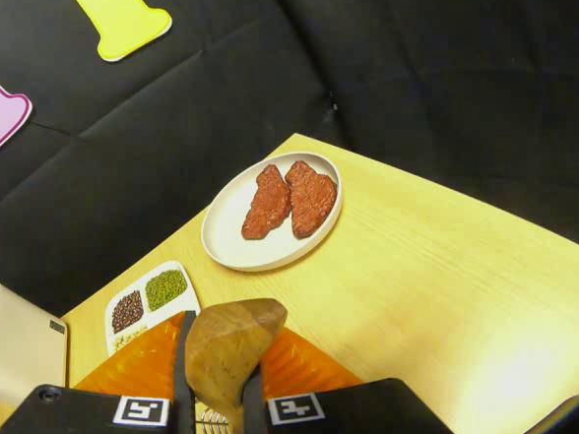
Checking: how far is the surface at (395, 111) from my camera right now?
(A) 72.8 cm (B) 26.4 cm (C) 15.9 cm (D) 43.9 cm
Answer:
(A)
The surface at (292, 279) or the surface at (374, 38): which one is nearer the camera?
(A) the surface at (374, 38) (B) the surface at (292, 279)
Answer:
(B)
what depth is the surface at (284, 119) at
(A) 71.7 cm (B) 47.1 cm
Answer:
(A)
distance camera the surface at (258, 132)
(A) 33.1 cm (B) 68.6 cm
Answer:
(B)
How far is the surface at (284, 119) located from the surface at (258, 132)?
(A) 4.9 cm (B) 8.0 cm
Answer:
(B)
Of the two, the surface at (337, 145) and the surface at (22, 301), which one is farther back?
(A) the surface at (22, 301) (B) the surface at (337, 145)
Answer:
(B)
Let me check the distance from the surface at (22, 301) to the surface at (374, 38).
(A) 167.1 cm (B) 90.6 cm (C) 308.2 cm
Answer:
(B)
